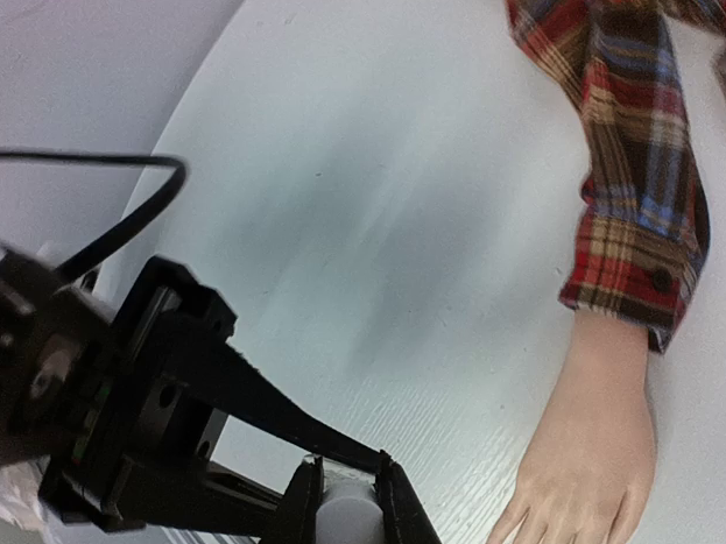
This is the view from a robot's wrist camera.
Between pixel (490, 132) and the cuff at (634, 249), the nearer to the camera turns out to be the cuff at (634, 249).
Pixel (228, 247) and the cuff at (634, 249) are 35.6 centimeters apart.
The distance separating pixel (373, 242) and pixel (139, 387) is roughly 23.3 centimeters.
Along the camera's viewing axis, pixel (621, 535) is 17.2 centimeters out.
Comparing pixel (139, 387) with pixel (373, 242), the nearer to the camera is pixel (139, 387).
The z-distance from the camera to pixel (62, 143) is 43.3 centimeters.
In this image, the depth of pixel (600, 520) is roughly 17.1 centimeters.
The distance from the camera to pixel (228, 247) is 39.7 centimeters.
